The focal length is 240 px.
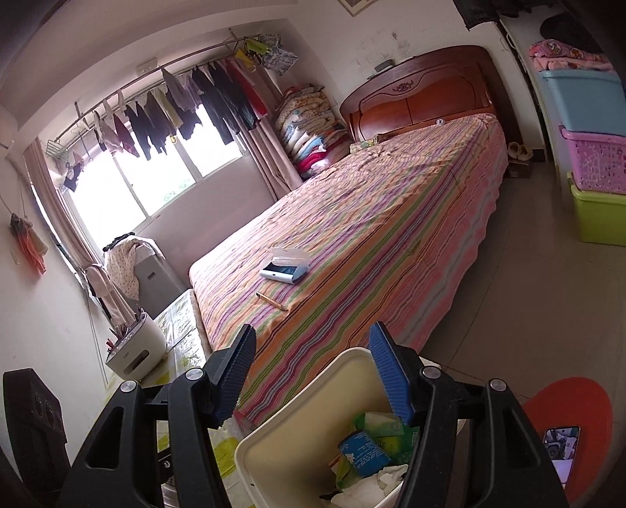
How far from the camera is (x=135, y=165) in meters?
2.076

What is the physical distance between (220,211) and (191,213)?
1.176 feet

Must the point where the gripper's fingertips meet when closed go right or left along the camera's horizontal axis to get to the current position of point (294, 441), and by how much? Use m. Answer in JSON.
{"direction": "left", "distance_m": 0.025}

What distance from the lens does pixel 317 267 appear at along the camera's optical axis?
0.510 m

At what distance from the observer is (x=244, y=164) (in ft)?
9.056

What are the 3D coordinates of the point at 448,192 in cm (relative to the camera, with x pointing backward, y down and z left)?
(-64.4, -22.8, -42.2)

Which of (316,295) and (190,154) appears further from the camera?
(190,154)

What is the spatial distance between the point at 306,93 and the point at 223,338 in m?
2.733

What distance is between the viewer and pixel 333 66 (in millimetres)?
1876

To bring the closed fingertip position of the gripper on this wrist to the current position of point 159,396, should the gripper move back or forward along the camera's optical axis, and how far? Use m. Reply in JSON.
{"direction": "back", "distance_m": 0.067}

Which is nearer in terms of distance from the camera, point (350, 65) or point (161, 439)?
point (161, 439)

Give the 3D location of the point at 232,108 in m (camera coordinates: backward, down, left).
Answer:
(-2.071, -1.692, 0.861)

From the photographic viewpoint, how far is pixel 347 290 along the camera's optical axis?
18.59 inches

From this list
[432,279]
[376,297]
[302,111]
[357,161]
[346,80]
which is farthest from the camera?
[302,111]

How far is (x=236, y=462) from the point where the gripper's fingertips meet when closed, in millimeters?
219

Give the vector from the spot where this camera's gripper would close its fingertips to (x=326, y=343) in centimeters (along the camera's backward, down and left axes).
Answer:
(-31.1, 11.0, -2.4)

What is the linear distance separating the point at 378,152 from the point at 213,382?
5.459 feet

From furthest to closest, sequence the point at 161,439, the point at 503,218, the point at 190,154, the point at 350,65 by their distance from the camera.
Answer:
the point at 190,154
the point at 350,65
the point at 503,218
the point at 161,439

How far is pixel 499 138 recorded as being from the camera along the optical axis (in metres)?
0.984

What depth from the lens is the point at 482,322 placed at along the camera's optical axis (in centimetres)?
62.0

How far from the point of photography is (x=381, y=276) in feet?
1.690

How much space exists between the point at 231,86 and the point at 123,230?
6.546 feet

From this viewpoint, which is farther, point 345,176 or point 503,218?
point 345,176

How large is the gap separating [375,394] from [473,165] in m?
0.929

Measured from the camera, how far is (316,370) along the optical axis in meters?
0.434

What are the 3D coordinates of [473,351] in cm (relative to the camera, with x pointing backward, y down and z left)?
(-56.6, 25.4, -47.8)

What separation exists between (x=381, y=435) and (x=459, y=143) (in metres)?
1.090
